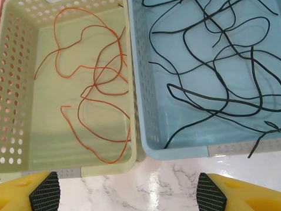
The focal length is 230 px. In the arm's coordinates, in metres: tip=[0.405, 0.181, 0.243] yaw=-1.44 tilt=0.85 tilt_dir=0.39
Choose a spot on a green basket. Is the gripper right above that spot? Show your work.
Green basket: pixel (12, 87)
Spot straight below the gripper: (179, 183)
Error right in the image ≈ -0.245 m
Error up in the image ≈ 0.141 m
Image right, in the arm's axes = (cos(yaw), sin(yaw)) = (cos(-1.44), sin(-1.44)) = (0.130, -0.991)
Image up, in the arm's axes = (-sin(yaw), cos(yaw)) = (0.991, 0.130)
Move = error right × image right + error up × image up = -0.245 × (0.130, -0.991) + 0.141 × (0.991, 0.130) = (0.108, 0.261) m
Goal = tip + move = (0.405, 0.181) + (0.108, 0.261) = (0.513, 0.442) m
Distance to move = √(0.108² + 0.261²) = 0.282 m
Lined up (within 0.02 m)? 0.282 ≥ 0.02, so no
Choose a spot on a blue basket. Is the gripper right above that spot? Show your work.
Blue basket: pixel (142, 87)
Spot straight below the gripper: (179, 183)
Error right in the image ≈ -0.027 m
Error up in the image ≈ 0.105 m
Image right, in the arm's axes = (cos(yaw), sin(yaw)) = (cos(-1.44), sin(-1.44)) = (0.130, -0.991)
Image up, in the arm's axes = (-sin(yaw), cos(yaw)) = (0.991, 0.130)
Move = error right × image right + error up × image up = -0.027 × (0.130, -0.991) + 0.105 × (0.991, 0.130) = (0.101, 0.040) m
Goal = tip + move = (0.405, 0.181) + (0.101, 0.040) = (0.506, 0.221) m
Distance to move = √(0.101² + 0.040²) = 0.109 m
Lined up (within 0.02 m)? 0.109 ≥ 0.02, so no
